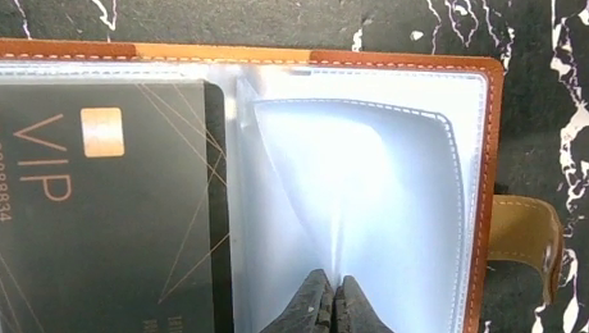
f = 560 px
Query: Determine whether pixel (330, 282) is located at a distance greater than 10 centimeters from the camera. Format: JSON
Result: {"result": true}
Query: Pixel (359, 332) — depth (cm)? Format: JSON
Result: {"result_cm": 9.9}
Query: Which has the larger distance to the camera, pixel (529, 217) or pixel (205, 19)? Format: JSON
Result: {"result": "pixel (529, 217)"}
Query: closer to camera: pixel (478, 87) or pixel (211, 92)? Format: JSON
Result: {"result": "pixel (211, 92)"}
